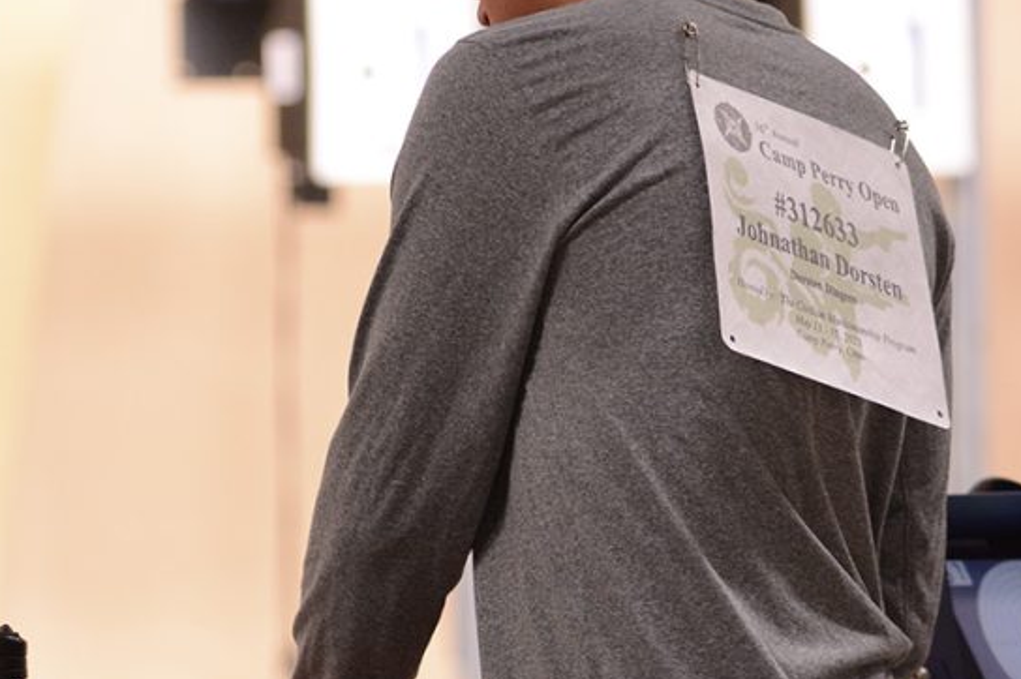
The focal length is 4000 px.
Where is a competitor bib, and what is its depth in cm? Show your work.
Position in the image: (817, 254)
Edges: (695, 72), (941, 426)
Size in pixels = sqrt((941 - 695)**2 + (426 - 72)**2) = 431 px
Actual size ~ 27.6 cm
Depth = focal length * actual size / size in pixels = 4000 * 27.6 / 431 = 256.1 cm
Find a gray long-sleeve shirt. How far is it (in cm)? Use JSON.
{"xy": [624, 494], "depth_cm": 245.3}
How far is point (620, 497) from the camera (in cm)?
245.3
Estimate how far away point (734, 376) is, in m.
2.472
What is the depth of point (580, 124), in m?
2.496
